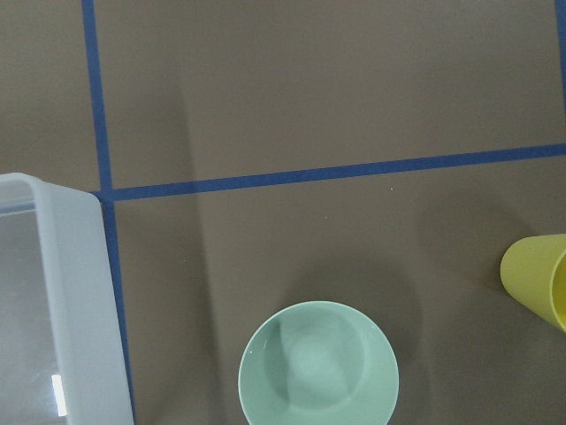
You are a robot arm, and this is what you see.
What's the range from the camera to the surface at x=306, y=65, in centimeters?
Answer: 34.4 centimeters
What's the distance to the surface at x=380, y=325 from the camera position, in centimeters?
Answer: 35.1 centimeters
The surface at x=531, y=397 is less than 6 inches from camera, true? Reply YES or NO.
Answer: NO
